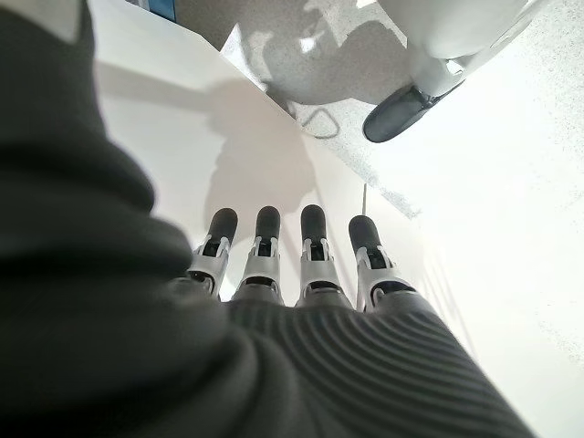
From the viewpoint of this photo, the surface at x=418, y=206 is fifty-three centimetres away.
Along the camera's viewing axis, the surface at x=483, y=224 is fifty-one centimetres out.
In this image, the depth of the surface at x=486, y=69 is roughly forty-three centimetres.
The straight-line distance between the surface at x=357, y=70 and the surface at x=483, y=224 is thirty-seven centimetres.
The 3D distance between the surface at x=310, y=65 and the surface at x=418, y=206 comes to thirty-four centimetres.
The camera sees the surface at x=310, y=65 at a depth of fifty centimetres.
